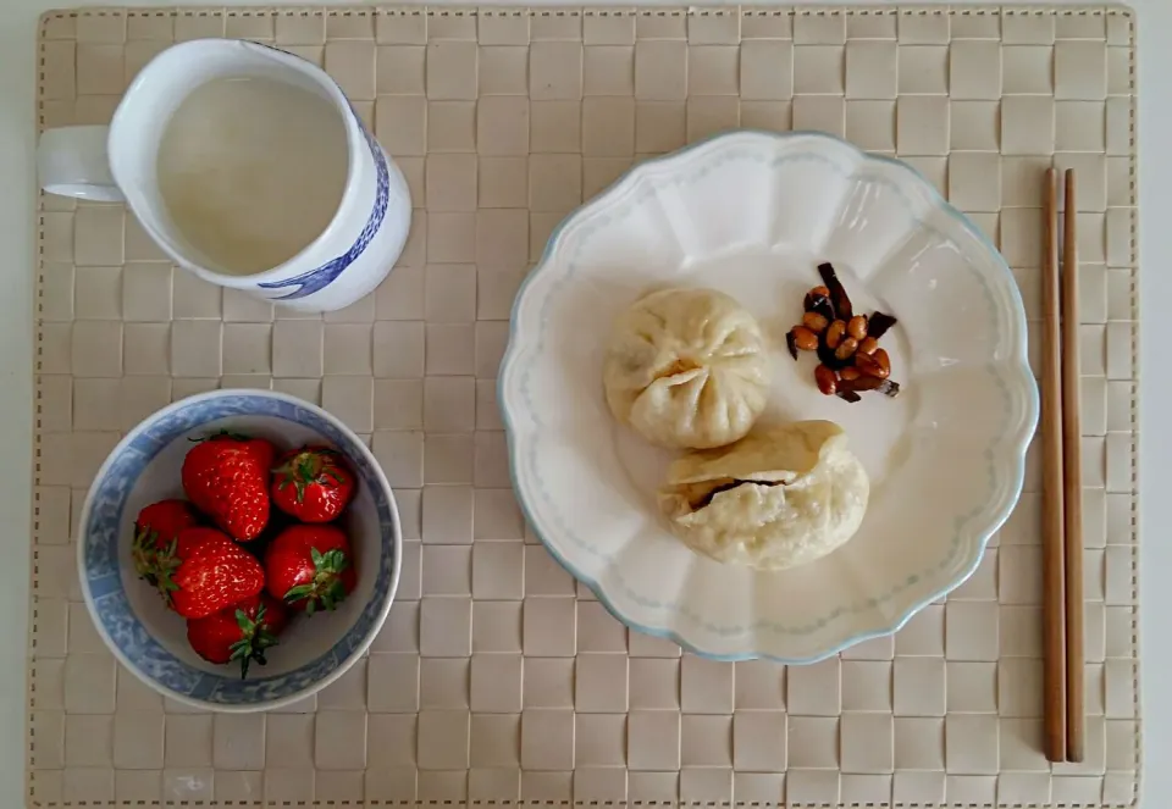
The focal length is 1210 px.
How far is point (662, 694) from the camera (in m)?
0.50
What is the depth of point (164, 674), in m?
0.46
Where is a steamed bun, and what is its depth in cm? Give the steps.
Location: (769, 497)
Opposite edges: (662, 511), (869, 482)
Size in pixels = sqrt((869 - 662)^2 + (511 - 482)^2) = 209 px
Physical size: about 7.9 cm
Distance = focal length * physical size / size in pixels = 1210 * 7.9 / 209 = 45.7 cm
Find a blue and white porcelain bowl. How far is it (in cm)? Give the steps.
Location: (160, 625)
Opposite edges: (99, 471), (368, 644)
Size in pixels = sqrt((368 - 99)^2 + (644 - 471)^2) = 320 px
Physical size: about 12.3 cm
Distance = focal length * physical size / size in pixels = 1210 * 12.3 / 320 = 46.5 cm
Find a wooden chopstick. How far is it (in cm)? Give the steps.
Location: (1051, 481)
Opposite edges: (1051, 168), (1056, 759)
Size in pixels = sqrt((1056 - 1051)^2 + (759 - 168)^2) = 591 px
Physical size: about 23.8 cm
Distance = focal length * physical size / size in pixels = 1210 * 23.8 / 591 = 48.7 cm
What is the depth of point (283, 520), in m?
0.47
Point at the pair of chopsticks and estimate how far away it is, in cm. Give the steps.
Location: (1061, 481)
Opposite edges: (1051, 168), (1066, 759)
Size in pixels = sqrt((1066 - 1051)^2 + (759 - 168)^2) = 591 px
Physical size: about 23.9 cm
Distance = focal length * physical size / size in pixels = 1210 * 23.9 / 591 = 48.9 cm
